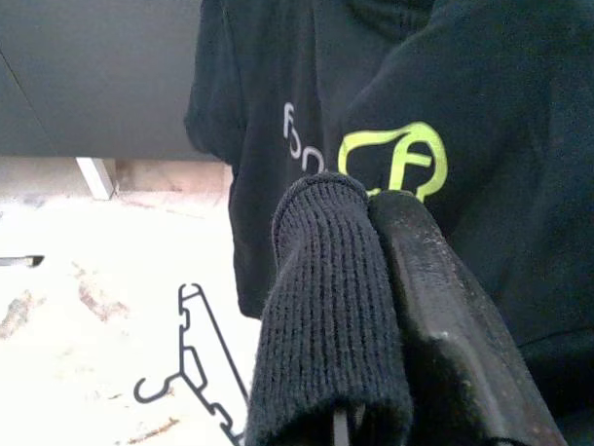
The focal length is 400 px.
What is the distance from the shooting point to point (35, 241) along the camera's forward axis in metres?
0.93

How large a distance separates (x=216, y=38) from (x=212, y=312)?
0.62 m

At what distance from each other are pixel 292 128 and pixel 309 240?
281 mm

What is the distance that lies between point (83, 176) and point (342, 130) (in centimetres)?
104.5

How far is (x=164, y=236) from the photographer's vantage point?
95.8 cm

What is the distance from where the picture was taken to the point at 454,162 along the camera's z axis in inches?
6.84

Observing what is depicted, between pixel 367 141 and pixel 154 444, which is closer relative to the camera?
pixel 367 141

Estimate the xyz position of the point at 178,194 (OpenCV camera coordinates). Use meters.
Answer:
(-0.314, -0.076, 1.044)

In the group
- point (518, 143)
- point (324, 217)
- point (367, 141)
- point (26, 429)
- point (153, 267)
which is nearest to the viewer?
point (324, 217)

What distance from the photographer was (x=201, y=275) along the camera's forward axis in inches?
35.29

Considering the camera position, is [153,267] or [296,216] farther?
[153,267]

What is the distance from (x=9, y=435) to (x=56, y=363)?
127mm

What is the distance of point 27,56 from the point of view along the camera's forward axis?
63.4 cm

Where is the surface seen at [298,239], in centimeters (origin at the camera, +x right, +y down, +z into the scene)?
(0.0, 0.3, 7.0)

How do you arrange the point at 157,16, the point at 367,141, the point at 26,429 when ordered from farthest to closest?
the point at 26,429 > the point at 157,16 > the point at 367,141

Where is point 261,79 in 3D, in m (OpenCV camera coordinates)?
(-0.031, -0.124, 0.338)

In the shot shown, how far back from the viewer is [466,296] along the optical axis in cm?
6.0

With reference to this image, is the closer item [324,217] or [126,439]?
[324,217]

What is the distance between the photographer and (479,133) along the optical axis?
161 mm

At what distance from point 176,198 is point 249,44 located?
0.77m

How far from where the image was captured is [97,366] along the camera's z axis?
0.76 metres

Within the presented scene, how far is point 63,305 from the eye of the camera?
2.754 feet

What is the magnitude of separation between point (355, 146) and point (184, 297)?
73.8 centimetres
